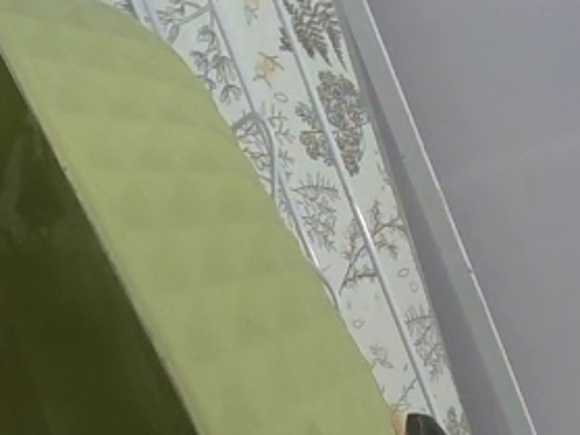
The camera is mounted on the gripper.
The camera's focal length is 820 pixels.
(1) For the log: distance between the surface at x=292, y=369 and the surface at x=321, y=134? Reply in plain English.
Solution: It comes to 35.4 cm.
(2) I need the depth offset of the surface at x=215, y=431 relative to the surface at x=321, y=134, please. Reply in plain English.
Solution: Approximately -36.5 cm.
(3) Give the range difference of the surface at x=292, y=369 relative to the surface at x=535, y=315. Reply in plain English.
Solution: -37.7 cm, approximately.
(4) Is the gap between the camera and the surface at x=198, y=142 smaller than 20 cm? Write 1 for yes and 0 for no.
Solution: 1
